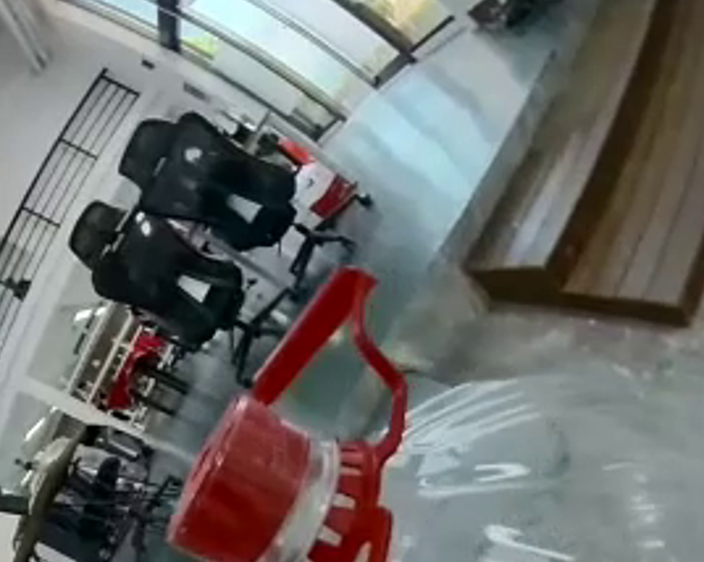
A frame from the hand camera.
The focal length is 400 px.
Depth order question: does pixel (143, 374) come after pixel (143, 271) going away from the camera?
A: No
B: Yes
B
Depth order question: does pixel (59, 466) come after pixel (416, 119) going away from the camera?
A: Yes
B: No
B
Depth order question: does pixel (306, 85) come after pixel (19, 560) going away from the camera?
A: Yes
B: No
A
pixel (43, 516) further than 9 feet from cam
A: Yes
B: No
B
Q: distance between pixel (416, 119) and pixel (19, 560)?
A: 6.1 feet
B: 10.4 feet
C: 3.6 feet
B
